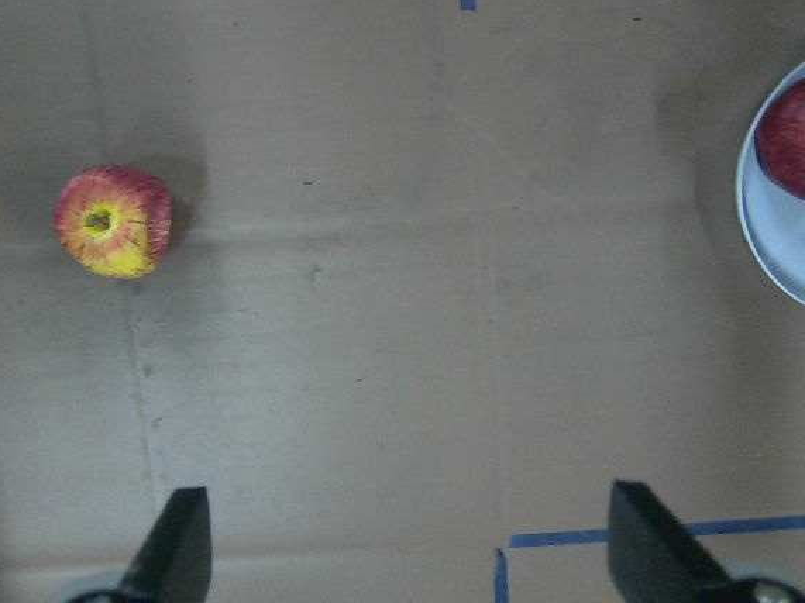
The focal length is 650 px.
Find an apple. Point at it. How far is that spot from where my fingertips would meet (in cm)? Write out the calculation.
Where the fingertips would meet: pixel (405, 502), depth: about 16.0 cm
Apple: pixel (114, 209), depth: about 38.5 cm
Ahead = object depth - fingertip depth = 38.5 - 16.0 = 22.5 cm
Right of the fingertips: about -15.4 cm
Down from the fingertips: about -9.2 cm
Total distance = sqrt(ahead^2 + right^2 + down^2) = sqrt(22.5^2 + (-15.4)^2 + (-9.2)^2) = 28.8 cm
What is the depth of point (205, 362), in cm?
46.1
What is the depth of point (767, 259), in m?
0.430
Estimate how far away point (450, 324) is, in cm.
45.3
